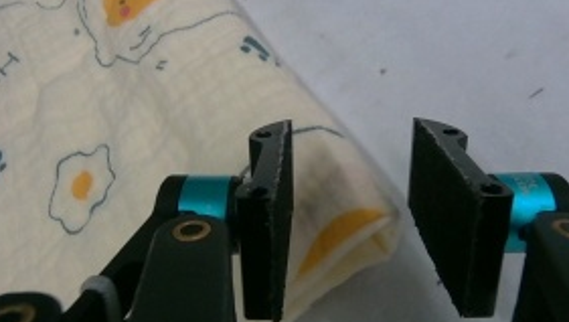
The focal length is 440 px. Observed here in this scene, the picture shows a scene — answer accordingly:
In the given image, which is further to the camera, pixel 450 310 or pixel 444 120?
pixel 444 120

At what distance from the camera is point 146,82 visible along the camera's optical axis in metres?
0.156

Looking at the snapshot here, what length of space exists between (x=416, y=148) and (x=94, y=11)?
0.159 m

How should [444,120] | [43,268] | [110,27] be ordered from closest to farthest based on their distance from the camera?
1. [444,120]
2. [43,268]
3. [110,27]

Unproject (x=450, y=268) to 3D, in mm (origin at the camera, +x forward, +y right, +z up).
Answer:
(76, 29, -19)

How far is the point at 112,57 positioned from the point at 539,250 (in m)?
0.162

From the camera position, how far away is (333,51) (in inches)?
5.72

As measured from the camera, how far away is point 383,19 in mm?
145

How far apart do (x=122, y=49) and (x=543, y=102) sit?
0.478ft

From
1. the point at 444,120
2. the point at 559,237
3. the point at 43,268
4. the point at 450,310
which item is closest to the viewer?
the point at 559,237

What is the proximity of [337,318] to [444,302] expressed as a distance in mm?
26

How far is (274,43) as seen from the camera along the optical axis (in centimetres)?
15.6

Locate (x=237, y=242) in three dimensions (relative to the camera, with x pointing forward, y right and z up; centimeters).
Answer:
(7.4, -0.8, -1.3)

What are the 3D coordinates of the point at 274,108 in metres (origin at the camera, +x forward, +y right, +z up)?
(0.117, -0.003, 0.014)

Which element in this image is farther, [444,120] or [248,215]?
[444,120]

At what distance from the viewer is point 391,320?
0.106 meters

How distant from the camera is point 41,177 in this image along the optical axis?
6.52 inches

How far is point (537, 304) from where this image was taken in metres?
0.061

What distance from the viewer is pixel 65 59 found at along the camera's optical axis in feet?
0.621

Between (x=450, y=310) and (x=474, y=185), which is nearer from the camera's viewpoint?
(x=474, y=185)

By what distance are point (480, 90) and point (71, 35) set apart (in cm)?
16.9

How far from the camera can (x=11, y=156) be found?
0.577 feet

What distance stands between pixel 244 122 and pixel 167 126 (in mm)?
34
